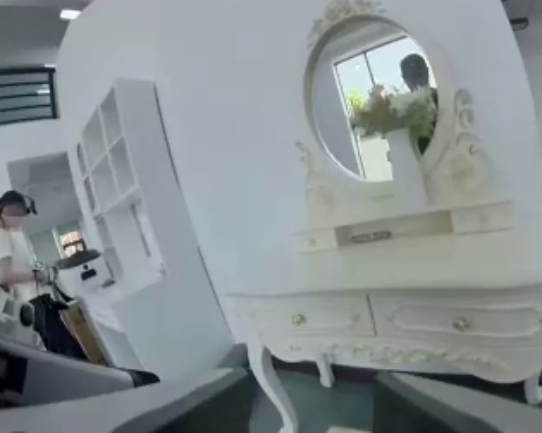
What depth does the camera see the spot at (x=147, y=186) at? Roughly is fine. Answer: 142 cm
The table at (x=420, y=275) to the spot at (x=121, y=282), how far? Roughly is fine. Answer: 178 cm
Roughly how far is the spot at (x=143, y=310) from the spot at (x=147, y=186) in the actual scene? Roughly is fine. Answer: 66 cm
Is the distance from the camera to the table at (x=420, y=275) greater than the distance to the spot at (x=121, y=282)? Answer: No
What's the camera depth reading for the spot at (x=408, y=119)? Roughly is fine. Answer: 64 cm
How much distance separates the camera from the spot at (x=477, y=66)? Roughly is fine. Answer: 57 cm
If I'm looking through this camera, how far away is the spot at (x=143, y=310)? Roughly is fine. Answer: 128 cm
distance from camera to the spot at (x=334, y=219)? Roughly is fine. Answer: 96 cm
